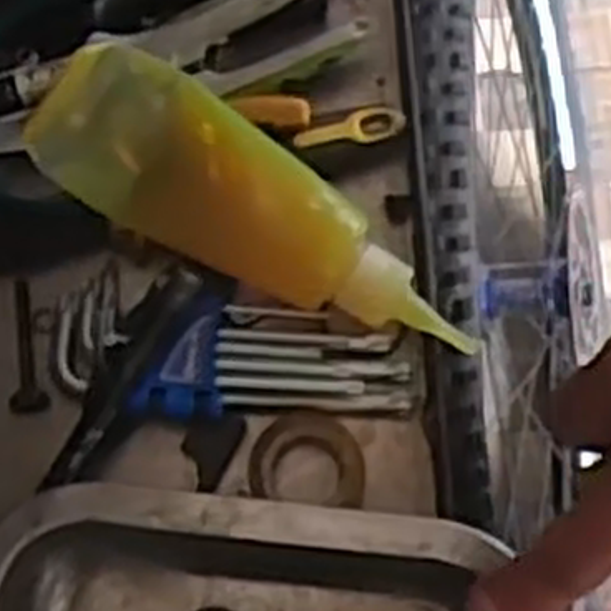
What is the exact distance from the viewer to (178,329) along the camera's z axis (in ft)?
1.547

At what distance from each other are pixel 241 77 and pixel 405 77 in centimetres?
7.4

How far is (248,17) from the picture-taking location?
0.509m

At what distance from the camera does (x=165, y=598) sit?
1.477ft

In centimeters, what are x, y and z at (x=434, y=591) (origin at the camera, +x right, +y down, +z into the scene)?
(4.3, 9.5, 44.5)

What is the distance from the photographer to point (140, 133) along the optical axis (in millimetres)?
485

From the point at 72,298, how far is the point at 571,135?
91.9cm

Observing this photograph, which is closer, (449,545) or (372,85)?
(449,545)

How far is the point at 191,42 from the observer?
0.505 meters

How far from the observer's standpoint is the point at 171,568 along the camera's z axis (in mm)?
448

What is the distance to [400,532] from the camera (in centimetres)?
41.6

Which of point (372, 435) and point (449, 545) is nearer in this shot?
point (449, 545)

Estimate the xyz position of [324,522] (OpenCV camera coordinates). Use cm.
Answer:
(0.6, 6.8, 41.6)

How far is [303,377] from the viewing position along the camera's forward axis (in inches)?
19.23

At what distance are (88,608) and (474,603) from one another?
13.9cm

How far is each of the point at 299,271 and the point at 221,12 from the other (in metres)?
0.112

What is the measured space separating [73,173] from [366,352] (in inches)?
5.01

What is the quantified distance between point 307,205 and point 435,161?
11.31 inches

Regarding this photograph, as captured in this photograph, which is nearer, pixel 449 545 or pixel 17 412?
pixel 449 545

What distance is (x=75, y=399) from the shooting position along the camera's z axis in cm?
49.1

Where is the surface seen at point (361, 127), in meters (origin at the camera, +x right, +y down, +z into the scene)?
(0.021, -0.069, 0.502)
